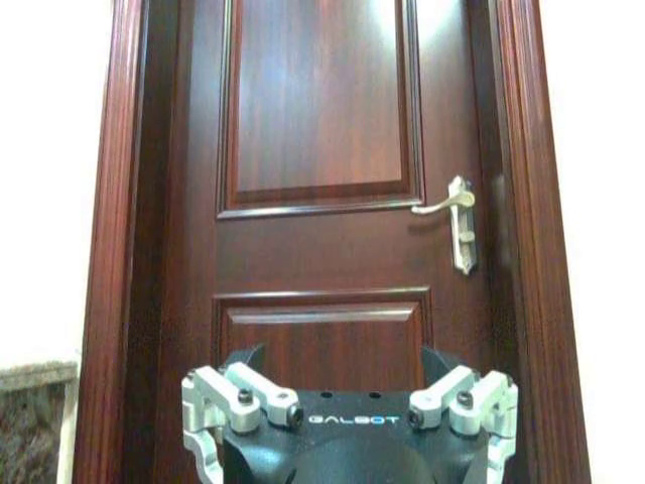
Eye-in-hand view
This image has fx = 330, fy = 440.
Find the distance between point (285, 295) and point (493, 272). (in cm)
40.5 centimeters.
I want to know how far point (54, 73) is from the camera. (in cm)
70.1 centimeters.
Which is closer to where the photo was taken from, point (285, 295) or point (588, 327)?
Point (588, 327).
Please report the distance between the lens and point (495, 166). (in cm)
60.8 centimeters.
